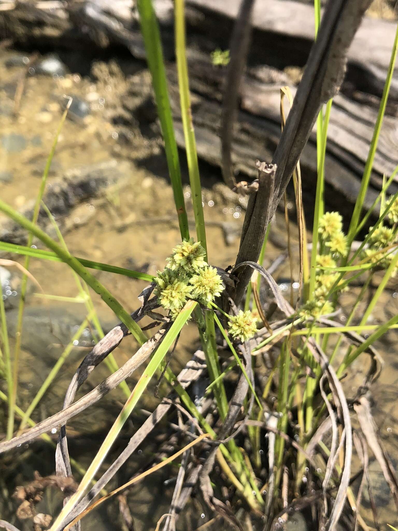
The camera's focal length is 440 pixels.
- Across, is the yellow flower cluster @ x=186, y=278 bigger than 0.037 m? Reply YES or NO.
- NO
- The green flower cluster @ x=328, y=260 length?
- Approximately 0.045 m
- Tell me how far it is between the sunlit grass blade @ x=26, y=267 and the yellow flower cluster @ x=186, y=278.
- Approximately 0.090 m
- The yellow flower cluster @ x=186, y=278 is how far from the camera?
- Approximately 0.138 m
